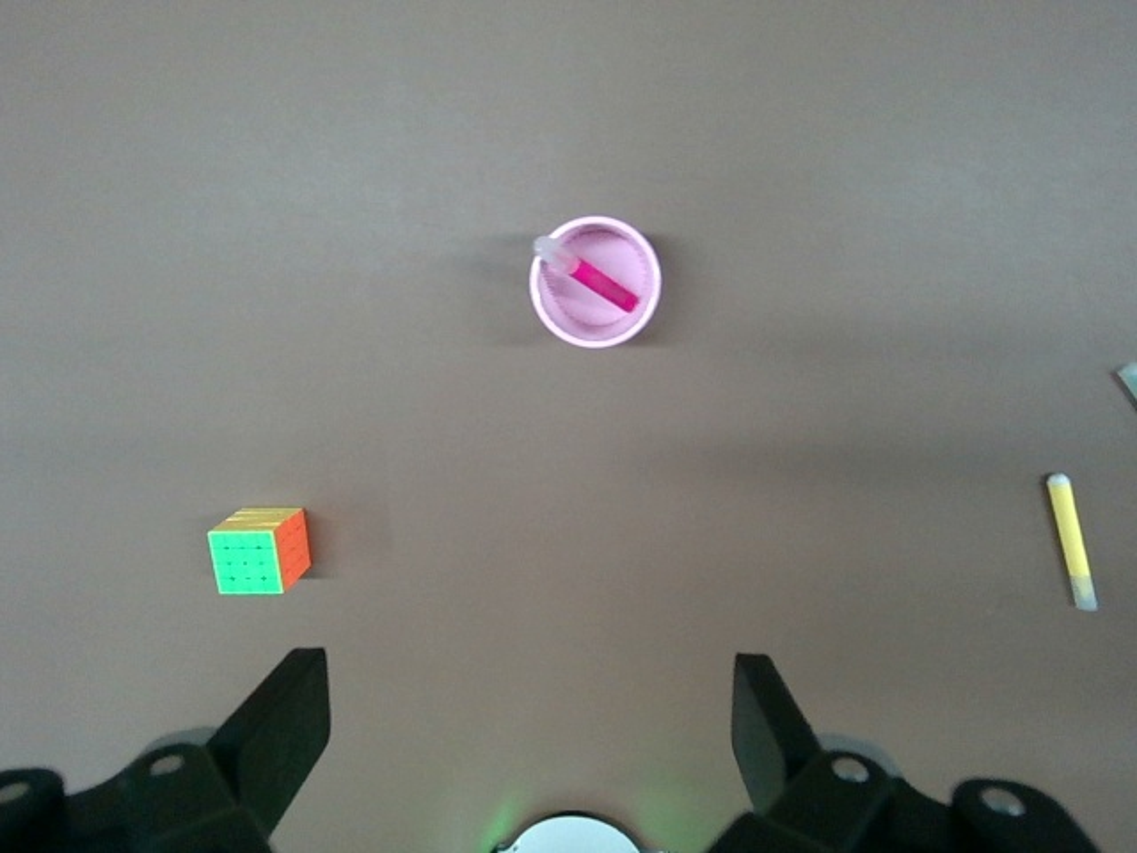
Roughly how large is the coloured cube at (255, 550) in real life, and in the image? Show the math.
Physical size ≈ 7.9 cm
Edges: (213, 554), (308, 547)
Apparent size = √((308 − 213)² + (554 − 547)²) = 95 px
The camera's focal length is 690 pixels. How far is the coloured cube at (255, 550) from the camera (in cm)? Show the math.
Depth = focal length × physical size ÷ apparent size = 690 × 7.9 ÷ 95 = 57.4 cm
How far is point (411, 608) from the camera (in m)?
0.657
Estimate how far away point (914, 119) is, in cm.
52.4
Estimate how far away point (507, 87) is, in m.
0.537
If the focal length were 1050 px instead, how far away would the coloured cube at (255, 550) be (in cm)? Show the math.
Depth = focal length × physical size ÷ apparent size = 1050 × 7.9 ÷ 95 = 87.3 cm
